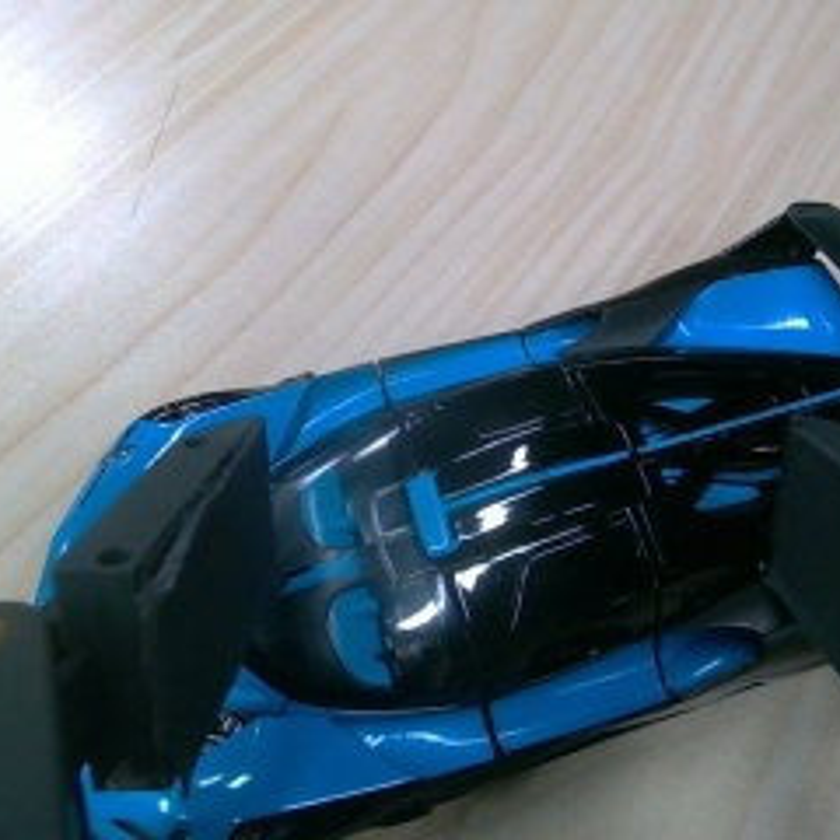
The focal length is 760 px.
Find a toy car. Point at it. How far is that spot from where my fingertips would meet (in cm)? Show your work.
Where the fingertips would meet: pixel (516, 470), depth ≈ 11.4 cm
Toy car: pixel (526, 474), depth ≈ 10.6 cm
Ahead = object depth − fingertip depth = 10.6 − 11.4 = -0.8 cm
Right of the fingertips ≈ 0.1 cm
Down from the fingertips ≈ 0.0 cm
Straight-line distance = √(ahead² + right² + down²) = √((-0.8)² + 0.1² + 0.0²) = 0.8 cm
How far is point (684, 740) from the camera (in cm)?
12.0
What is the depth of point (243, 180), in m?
0.17
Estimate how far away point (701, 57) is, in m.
0.20
